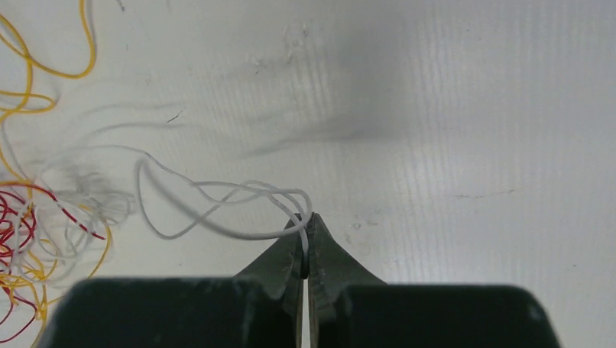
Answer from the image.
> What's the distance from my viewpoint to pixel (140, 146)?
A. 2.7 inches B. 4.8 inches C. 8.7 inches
C.
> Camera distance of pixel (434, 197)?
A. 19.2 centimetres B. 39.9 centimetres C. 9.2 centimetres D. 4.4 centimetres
A.
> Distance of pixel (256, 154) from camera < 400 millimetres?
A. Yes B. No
A.
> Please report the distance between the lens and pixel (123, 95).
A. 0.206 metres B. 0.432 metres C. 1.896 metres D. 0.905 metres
A.
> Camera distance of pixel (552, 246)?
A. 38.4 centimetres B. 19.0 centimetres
B.
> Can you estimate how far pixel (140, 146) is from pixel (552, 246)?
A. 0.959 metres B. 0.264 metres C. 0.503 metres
B.
